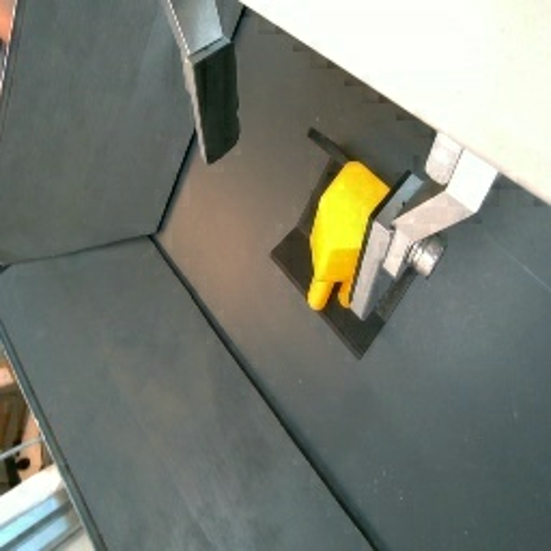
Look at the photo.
how far apart the spot at (319, 67) and the spot at (224, 474)
[A] 343 millimetres
[B] 157 millimetres
[C] 1636 millimetres
[D] 750 millimetres
A
Given the spot at (319, 67) and the spot at (87, 132), return the one closer to the camera.
[A] the spot at (87, 132)
[B] the spot at (319, 67)
B
how far is it the spot at (248, 168) to the spot at (300, 465)
[A] 262 millimetres
[B] 140 millimetres
[C] 493 millimetres
A
Q: distance between the spot at (87, 132) and the spot at (338, 242)?
[A] 654 millimetres
[B] 349 millimetres
B
From the camera's point of view, is the spot at (300, 465) or the spot at (108, 267) farther away?
[A] the spot at (300, 465)
[B] the spot at (108, 267)
B
Check if the spot at (248, 168) is closer to camera than the spot at (338, 242).
[A] Yes
[B] No
B
